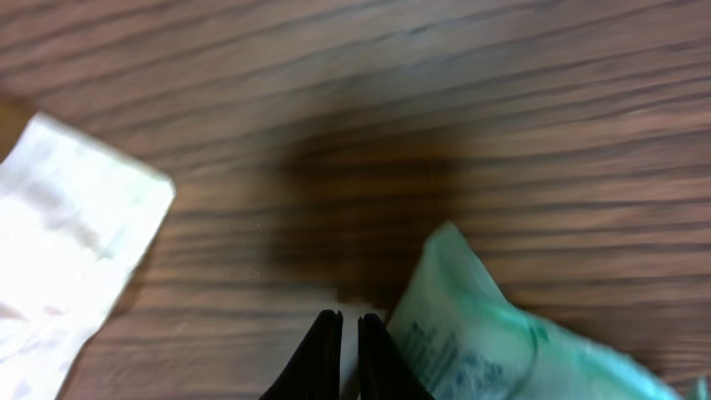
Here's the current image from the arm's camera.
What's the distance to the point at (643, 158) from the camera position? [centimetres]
Its depth is about 9 centimetres.
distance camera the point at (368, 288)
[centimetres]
It's roughly 11 centimetres from the lens.
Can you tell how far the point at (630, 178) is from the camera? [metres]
I'd say 0.09 metres.
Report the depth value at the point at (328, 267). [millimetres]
I'd estimate 106 millimetres.
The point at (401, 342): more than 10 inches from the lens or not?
no
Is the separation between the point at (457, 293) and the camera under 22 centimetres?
yes
